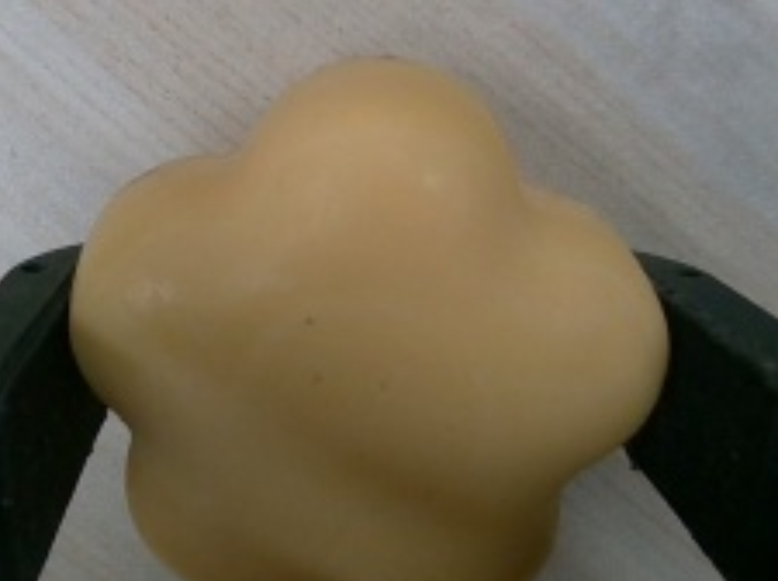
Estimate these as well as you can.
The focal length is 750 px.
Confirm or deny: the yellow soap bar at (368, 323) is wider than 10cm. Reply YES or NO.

NO

